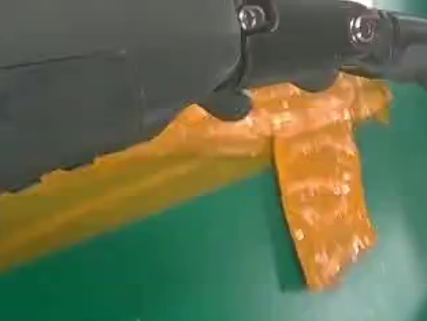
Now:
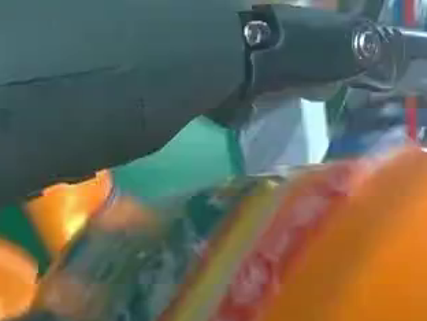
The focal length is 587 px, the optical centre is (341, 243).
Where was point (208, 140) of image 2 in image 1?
out of view
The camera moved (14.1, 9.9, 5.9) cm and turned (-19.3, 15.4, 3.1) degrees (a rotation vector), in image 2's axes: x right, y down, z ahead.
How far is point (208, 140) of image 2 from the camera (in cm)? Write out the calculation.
Match in image 1: out of view, so can't triangulate
Depth ≈ 80.6 cm
